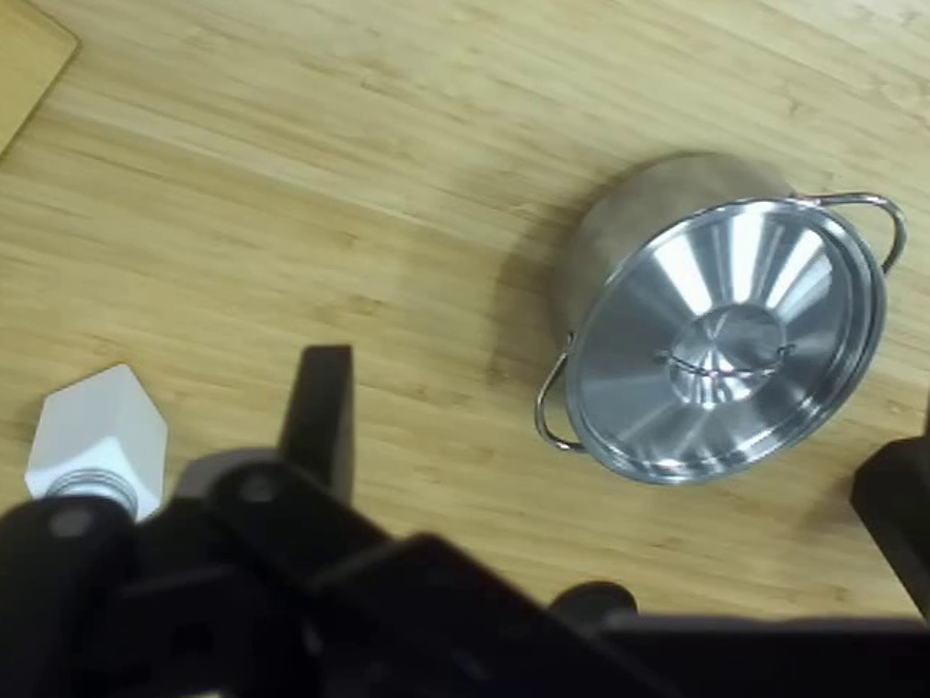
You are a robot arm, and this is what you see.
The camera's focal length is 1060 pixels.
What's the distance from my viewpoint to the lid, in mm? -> Relative to the camera, the lid sits at a depth of 390 mm.
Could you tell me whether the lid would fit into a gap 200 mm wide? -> yes
